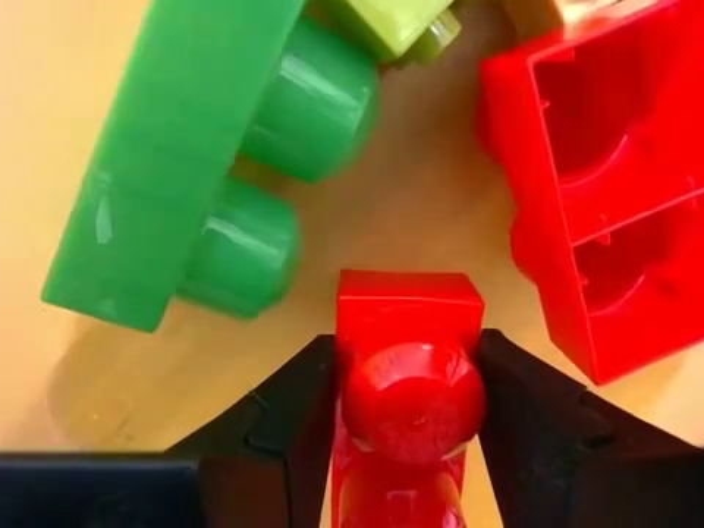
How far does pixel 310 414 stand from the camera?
0.072m

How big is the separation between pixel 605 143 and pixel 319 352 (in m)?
0.068

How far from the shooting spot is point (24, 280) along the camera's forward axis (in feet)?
0.359

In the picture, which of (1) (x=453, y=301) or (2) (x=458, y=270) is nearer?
(1) (x=453, y=301)

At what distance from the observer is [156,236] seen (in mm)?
78

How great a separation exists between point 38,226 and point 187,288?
46 mm

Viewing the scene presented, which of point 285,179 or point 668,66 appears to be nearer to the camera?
point 668,66

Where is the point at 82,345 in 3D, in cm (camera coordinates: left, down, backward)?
(6.6, 2.0, -11.6)

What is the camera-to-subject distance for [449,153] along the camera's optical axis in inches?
4.37

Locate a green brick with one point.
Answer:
[176, 154]

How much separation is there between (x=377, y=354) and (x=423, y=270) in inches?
1.66

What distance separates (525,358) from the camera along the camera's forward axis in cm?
8.9

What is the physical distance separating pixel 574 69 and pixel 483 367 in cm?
5.7

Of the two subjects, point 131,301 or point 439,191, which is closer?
point 131,301

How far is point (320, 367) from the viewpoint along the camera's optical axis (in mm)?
86

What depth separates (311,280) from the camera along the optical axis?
0.117 meters

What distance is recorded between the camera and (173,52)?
69mm

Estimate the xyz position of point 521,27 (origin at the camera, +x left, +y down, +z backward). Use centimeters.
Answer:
(-3.5, -4.9, -9.8)

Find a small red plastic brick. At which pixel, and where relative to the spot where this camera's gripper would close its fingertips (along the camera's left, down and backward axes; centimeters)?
[407,385], offset (0.2, 0.0, 2.9)
